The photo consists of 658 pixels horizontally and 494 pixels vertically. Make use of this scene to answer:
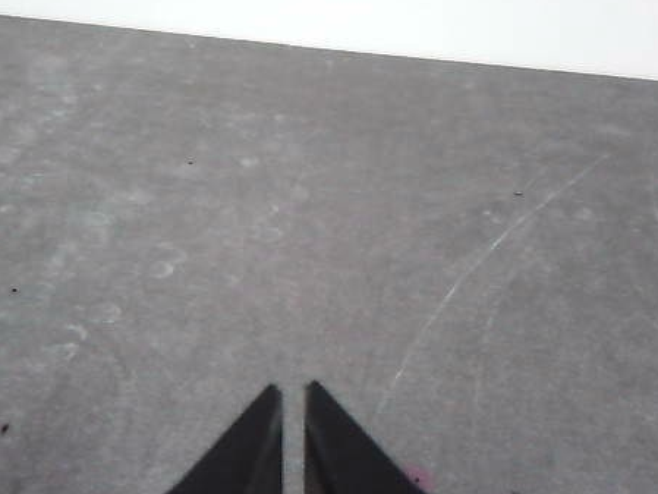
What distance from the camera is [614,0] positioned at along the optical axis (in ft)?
2.17

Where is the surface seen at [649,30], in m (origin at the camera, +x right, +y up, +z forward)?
(0.317, 0.215, 0.678)

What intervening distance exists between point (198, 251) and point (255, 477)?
0.932ft

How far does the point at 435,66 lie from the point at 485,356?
1.416ft

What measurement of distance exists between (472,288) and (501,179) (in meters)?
0.14

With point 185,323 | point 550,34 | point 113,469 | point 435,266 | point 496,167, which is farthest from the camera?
point 550,34

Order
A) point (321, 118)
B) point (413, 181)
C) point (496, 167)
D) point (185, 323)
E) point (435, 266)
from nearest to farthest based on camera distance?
point (185, 323) → point (435, 266) → point (413, 181) → point (496, 167) → point (321, 118)

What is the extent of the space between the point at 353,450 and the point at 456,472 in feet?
0.60

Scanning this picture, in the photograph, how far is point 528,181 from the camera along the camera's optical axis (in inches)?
19.03

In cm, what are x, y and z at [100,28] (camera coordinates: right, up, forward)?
(-23.3, 22.3, 66.5)

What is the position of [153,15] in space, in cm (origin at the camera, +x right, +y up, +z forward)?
(-17.9, 23.6, 66.5)

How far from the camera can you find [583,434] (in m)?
0.29

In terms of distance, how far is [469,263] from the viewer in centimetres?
38.5

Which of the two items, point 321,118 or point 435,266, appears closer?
point 435,266

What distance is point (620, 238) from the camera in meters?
0.43

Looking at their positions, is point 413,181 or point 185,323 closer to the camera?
point 185,323

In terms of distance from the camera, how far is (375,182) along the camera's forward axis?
0.46 metres

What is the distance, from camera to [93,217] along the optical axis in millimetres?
378

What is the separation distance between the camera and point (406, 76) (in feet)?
2.11

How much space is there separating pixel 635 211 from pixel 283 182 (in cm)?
23.9

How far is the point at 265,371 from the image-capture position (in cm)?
29.2

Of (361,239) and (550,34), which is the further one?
(550,34)

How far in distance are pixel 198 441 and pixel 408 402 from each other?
0.09m
